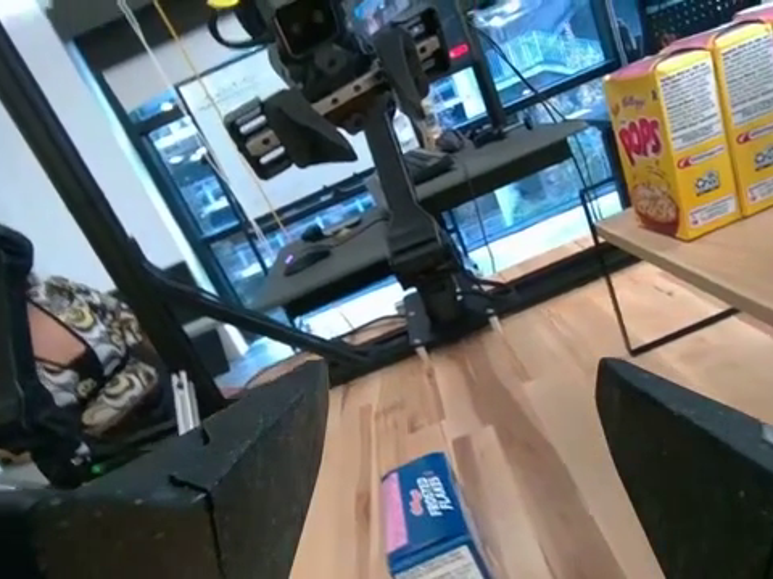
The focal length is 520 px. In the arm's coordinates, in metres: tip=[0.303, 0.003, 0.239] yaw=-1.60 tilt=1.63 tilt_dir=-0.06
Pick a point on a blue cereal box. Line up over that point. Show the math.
Blue cereal box: pixel (429, 525)
Where the gripper would land: below the image
Offset right in the image ≈ -0.054 m
Offset up in the image ≈ 0.113 m
Image right, in the arm's axes = (cos(yaw), sin(yaw)) = (cos(-1.60), sin(-1.60)) = (-0.029, -1.000)
Image up, in the arm's axes = (-sin(yaw), cos(yaw)) = (1.000, -0.029)
Move = offset right * image right + offset up * image up = -0.054 * (-0.029, -1.000) + 0.113 * (1.000, -0.029) = (0.115, 0.051) m
New position = tip + move = (0.303, 0.003) + (0.115, 0.051) = (0.418, 0.054) m
Distance to move = sqrt(0.115^2 + 0.051^2) = 0.126 m
Lined up to begin with (within 0.02 m)? 0.126 >= 0.02, so no
